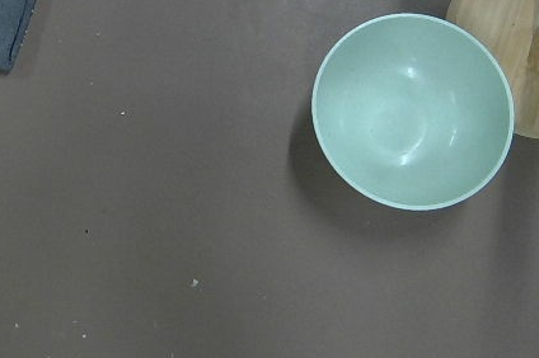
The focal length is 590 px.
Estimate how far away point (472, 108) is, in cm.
41.3
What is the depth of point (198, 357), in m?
0.418
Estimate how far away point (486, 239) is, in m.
0.428
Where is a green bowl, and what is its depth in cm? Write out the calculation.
Pixel: (413, 106)
Edge pixels: (312, 112), (512, 112)
Span in the image = 512 - 312 = 200 px
Physical span: about 13.3 cm
Distance from the camera = focal length * physical span / span in the image = 590 * 13.3 / 200 = 39.2 cm
